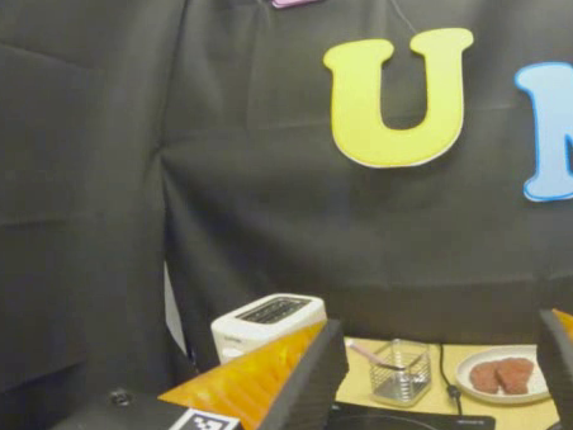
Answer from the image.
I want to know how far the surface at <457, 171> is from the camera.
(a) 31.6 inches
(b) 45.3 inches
(a) 31.6 inches
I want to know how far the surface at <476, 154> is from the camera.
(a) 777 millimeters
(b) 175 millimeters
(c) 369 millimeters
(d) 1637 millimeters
(a) 777 millimeters
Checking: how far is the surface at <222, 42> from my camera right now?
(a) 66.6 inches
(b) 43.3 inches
(b) 43.3 inches
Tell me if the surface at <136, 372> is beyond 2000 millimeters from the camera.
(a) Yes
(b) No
(b) No
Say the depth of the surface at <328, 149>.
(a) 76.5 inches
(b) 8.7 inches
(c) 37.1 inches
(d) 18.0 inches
(c) 37.1 inches
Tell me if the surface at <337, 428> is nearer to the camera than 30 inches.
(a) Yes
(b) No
(a) Yes
